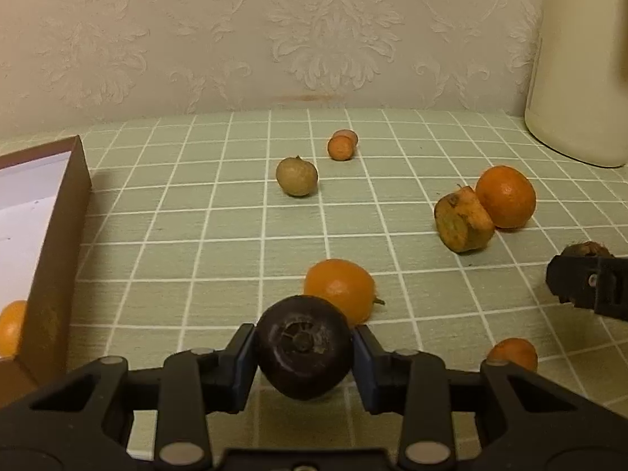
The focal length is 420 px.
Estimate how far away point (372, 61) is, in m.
0.410
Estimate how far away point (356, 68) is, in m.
0.415
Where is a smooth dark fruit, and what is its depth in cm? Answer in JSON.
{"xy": [304, 354], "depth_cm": 13.4}
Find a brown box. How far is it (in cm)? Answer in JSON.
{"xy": [53, 259], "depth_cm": 18.3}
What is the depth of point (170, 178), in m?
0.306
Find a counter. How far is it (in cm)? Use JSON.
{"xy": [204, 220], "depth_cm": 26.4}
